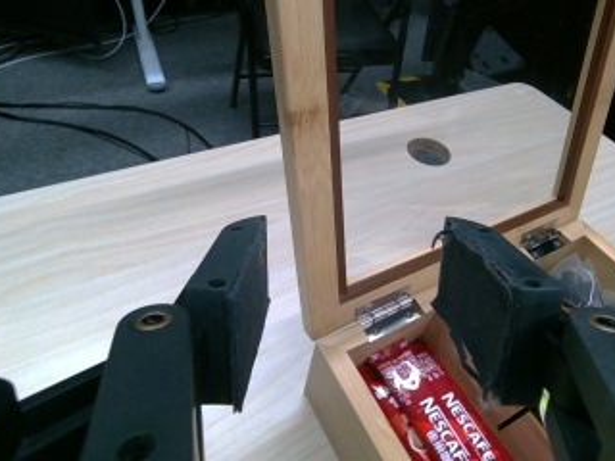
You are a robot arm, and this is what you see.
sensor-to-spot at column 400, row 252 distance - 24 centimetres
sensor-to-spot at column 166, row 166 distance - 41 centimetres
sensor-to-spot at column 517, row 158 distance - 26 centimetres
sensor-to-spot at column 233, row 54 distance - 183 centimetres
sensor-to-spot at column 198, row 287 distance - 7 centimetres
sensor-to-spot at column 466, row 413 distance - 23 centimetres
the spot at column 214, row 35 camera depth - 194 centimetres
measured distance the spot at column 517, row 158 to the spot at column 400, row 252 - 10 centimetres
